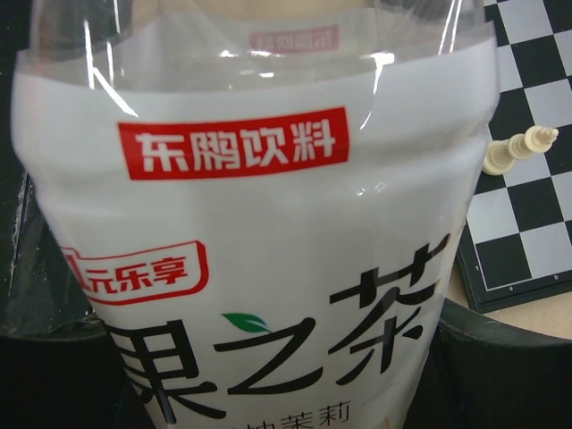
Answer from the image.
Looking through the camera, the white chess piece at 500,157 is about 0.245 m away.
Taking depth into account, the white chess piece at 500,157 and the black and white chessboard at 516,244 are 0.067 m apart.
